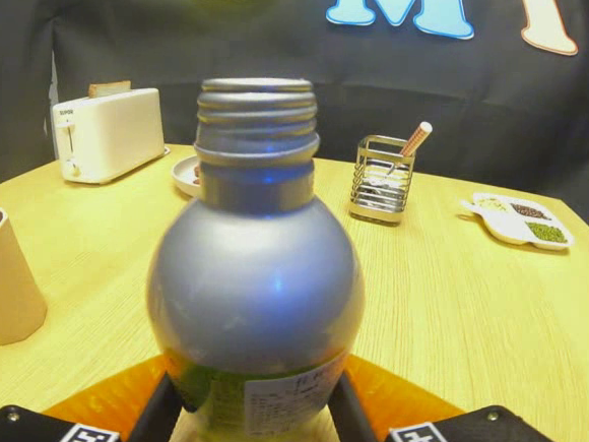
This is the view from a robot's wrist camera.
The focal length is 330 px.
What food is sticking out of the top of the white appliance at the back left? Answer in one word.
Bread
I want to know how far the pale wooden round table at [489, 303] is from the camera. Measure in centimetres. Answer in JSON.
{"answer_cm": 25.3}
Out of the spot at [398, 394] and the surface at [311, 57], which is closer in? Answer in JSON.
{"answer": "spot at [398, 394]"}
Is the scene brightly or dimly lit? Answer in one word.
Brightly
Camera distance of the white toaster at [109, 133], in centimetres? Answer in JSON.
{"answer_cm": 49.3}
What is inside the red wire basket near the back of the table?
The basket is silver-coloured metal, not red, and a stick-like object with a pinkish shaft is standing in it.
